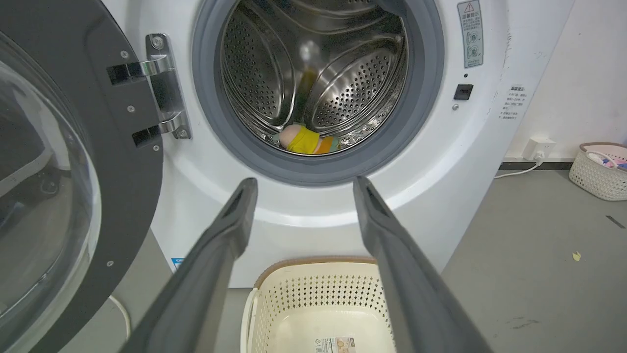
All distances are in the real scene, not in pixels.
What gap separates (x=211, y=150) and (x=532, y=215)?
1.06 meters

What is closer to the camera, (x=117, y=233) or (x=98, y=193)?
(x=98, y=193)

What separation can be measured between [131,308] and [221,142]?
48.7 centimetres

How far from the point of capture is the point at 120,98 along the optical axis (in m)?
0.26

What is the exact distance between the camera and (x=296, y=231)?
1.501 feet

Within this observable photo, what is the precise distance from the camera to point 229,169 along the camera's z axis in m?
0.41

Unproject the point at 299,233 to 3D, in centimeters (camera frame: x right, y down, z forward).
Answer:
(-1.7, 12.1, 46.1)

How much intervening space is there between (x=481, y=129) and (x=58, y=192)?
1.766 ft

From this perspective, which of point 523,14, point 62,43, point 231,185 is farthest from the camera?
point 231,185

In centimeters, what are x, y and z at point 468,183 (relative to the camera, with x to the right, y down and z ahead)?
(27.6, 2.2, 40.2)

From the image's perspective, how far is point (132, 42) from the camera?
0.942 feet

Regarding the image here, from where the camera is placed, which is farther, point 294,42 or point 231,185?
point 294,42

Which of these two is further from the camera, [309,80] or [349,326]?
[309,80]

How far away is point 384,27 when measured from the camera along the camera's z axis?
599 mm

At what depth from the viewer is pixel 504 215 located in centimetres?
81.1

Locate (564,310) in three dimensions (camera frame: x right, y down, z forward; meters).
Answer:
(0.633, 0.342, 0.536)

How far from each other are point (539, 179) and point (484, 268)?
66.6 centimetres

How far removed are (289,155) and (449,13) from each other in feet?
1.09

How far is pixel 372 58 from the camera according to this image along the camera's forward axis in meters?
0.65

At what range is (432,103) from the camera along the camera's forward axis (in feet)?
1.14

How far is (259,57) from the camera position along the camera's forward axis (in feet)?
2.13

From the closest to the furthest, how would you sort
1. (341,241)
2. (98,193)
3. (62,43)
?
(62,43) < (98,193) < (341,241)

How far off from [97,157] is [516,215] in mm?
1129
